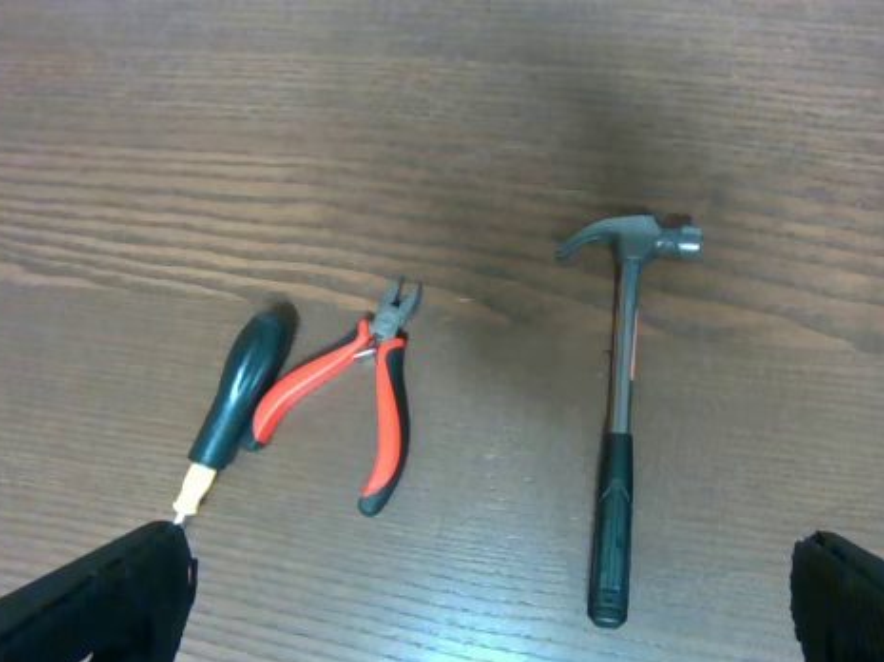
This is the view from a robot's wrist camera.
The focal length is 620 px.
Does the TCP fall short of the black grip at pixel (614, 486) after 10 cm along its heading? Reply YES or NO.
YES.
gripper pushed 10 cm where it points... still short of the screwdriver at pixel (255, 360)? Reply YES or NO.
YES.
How much more must the gripper move forward for its fingers to be level with the hammer at pixel (639, 238), in cm?
The hammer at pixel (639, 238) is 21.1 cm ahead.
Give the lateral move that would center the gripper on the black grip at pixel (614, 486). Report lengths in cm.
5.3 cm right to line up with the black grip at pixel (614, 486).
The screwdriver at pixel (255, 360), left of the hand or right of it?
The answer is left.
